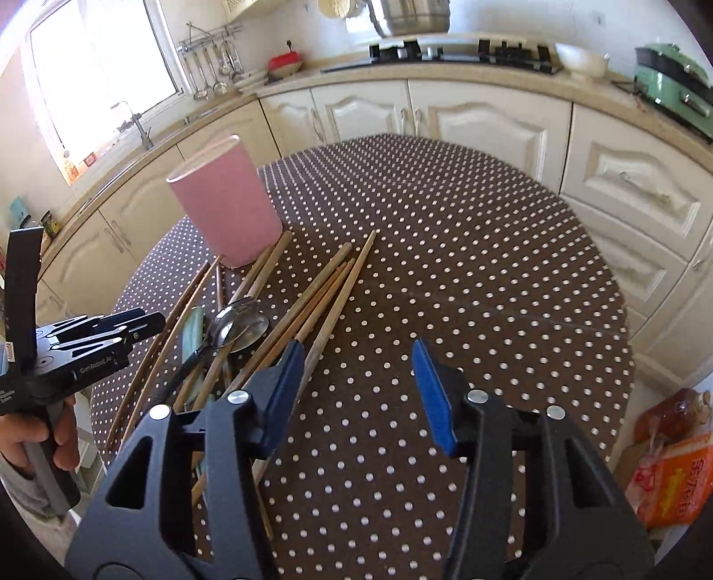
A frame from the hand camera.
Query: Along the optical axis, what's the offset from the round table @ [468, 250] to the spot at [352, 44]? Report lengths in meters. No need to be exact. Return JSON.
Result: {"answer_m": 0.89}
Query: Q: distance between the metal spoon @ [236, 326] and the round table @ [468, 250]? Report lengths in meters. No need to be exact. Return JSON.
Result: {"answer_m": 0.19}
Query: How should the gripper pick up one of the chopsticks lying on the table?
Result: Close the jaws gently across the middle of a single stick, then lift it straight up.
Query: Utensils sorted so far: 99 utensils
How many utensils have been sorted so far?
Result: So far, 99 utensils have been sorted.
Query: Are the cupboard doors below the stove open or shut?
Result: Shut
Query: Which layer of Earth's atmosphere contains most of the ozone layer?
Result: The stratosphere
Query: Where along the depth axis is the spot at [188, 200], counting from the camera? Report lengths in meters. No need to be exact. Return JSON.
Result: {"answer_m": 0.21}
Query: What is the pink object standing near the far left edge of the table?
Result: A pink cup-shaped container
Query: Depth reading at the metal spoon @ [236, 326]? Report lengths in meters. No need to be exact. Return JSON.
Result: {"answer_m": 0.18}
